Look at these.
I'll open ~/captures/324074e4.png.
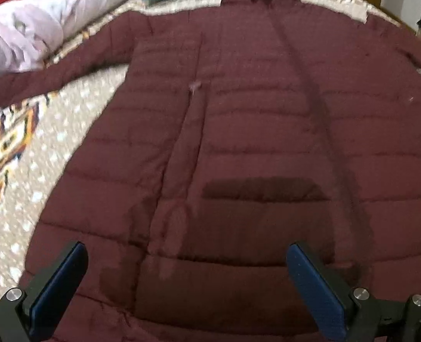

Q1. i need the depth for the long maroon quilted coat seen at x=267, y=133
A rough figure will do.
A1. 218 millimeters.

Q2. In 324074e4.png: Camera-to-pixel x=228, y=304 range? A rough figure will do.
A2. 134 millimeters.

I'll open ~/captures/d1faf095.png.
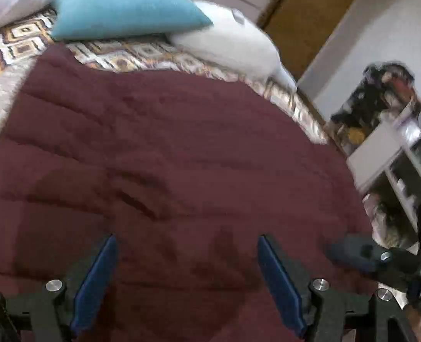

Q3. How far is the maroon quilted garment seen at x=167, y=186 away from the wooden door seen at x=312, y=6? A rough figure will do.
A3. 2979 millimeters.

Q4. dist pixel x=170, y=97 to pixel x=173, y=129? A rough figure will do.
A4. 50 millimeters.

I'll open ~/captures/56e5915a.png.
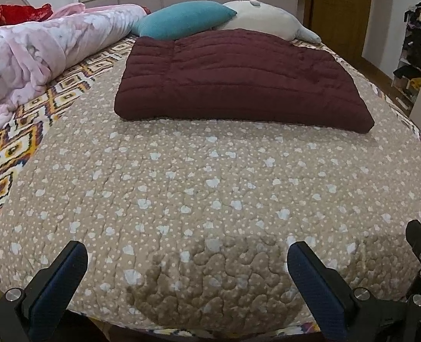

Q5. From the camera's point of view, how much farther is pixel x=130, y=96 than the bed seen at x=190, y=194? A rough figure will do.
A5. 87 millimeters.

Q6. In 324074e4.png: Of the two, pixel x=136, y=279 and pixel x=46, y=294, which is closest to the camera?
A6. Pixel x=46, y=294.

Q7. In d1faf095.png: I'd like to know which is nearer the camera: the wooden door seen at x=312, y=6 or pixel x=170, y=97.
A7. Pixel x=170, y=97.

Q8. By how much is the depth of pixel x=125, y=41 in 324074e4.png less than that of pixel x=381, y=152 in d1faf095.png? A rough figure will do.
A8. 1036 millimeters.

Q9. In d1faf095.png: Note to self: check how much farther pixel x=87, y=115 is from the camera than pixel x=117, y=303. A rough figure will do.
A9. 61 millimeters.

